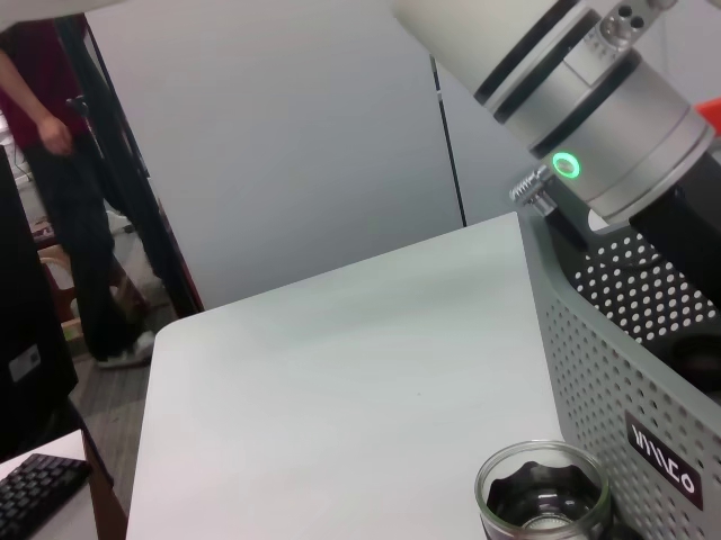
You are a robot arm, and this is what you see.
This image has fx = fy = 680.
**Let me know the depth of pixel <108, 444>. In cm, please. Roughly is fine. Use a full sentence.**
Relative to the camera, pixel <108, 444> sits at a depth of 192 cm.

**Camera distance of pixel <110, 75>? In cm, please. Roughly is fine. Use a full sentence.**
From where the picture was taken, pixel <110, 75> is about 83 cm away.

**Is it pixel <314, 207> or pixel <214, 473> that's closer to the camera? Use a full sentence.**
Measured from the camera, the closer of pixel <314, 207> and pixel <214, 473> is pixel <214, 473>.

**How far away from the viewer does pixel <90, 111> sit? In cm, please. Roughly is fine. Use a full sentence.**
The distance from the camera to pixel <90, 111> is 116 cm.

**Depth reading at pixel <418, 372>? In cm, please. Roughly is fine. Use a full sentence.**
Pixel <418, 372> lies at roughly 59 cm from the camera.

